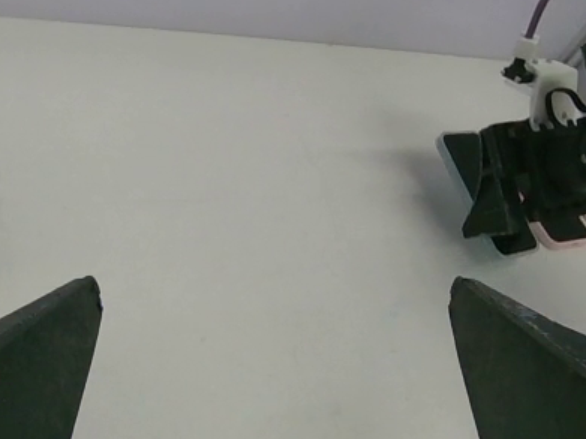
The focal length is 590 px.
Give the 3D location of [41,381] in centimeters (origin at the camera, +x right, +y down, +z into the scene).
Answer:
(-4.8, 3.1, 11.1)

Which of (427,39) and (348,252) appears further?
(427,39)

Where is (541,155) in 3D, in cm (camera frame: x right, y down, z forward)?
(22.3, -5.8, 53.0)

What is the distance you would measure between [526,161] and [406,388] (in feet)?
0.76

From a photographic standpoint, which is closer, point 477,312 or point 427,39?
point 477,312

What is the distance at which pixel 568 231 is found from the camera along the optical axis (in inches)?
27.27

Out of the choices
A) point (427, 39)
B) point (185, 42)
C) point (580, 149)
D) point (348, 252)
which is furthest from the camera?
point (427, 39)

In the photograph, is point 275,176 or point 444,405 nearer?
point 444,405

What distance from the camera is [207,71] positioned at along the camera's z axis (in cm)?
66.7

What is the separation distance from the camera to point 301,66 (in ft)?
2.41

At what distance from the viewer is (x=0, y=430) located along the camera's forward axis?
3.74 inches

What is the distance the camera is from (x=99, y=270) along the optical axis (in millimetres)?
469

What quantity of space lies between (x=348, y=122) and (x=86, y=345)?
1.932ft

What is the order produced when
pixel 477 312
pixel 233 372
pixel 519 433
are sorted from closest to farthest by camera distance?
pixel 519 433, pixel 477 312, pixel 233 372

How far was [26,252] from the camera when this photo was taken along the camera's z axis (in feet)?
1.50

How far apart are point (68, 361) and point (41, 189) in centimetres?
41.2

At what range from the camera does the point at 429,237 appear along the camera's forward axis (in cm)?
62.3

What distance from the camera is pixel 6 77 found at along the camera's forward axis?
56.2 centimetres

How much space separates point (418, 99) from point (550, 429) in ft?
2.36

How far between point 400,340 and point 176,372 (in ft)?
0.67

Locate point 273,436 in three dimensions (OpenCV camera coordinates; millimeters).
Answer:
(-15, 161, 434)

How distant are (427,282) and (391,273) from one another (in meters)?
0.04

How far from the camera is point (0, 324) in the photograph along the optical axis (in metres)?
0.11
